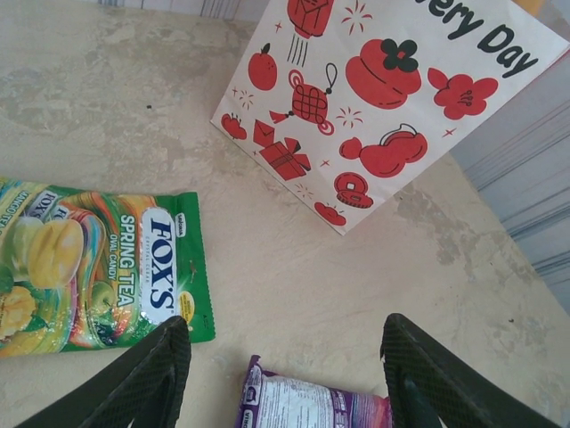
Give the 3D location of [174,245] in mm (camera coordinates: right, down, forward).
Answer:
(-92, 29, 296)

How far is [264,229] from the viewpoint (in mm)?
369

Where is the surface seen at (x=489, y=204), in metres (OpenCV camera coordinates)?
(0.410, -0.014, 0.679)

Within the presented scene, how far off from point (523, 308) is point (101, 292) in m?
0.563

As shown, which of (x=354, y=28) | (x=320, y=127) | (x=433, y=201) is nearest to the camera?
(x=354, y=28)

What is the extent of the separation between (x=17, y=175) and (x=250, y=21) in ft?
1.394

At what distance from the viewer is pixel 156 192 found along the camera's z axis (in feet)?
1.090

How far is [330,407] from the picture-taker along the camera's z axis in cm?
27.7

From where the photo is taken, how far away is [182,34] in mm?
465

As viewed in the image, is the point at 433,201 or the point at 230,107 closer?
the point at 230,107

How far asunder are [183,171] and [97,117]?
9.8 cm

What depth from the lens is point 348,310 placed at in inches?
14.45

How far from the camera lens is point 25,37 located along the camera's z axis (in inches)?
13.79

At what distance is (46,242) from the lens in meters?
0.238

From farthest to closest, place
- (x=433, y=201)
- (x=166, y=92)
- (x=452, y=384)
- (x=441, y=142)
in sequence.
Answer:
1. (x=433, y=201)
2. (x=166, y=92)
3. (x=441, y=142)
4. (x=452, y=384)

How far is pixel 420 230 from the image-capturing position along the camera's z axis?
0.493m

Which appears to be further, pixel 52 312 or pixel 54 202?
pixel 54 202

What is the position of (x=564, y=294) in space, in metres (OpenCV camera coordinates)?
(0.506, 0.148, 0.615)

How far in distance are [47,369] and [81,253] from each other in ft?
0.258

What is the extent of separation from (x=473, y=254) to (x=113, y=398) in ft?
1.847

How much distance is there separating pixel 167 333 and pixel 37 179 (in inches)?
10.87

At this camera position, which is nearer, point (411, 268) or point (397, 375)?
point (397, 375)

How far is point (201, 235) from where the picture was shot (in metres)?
0.313
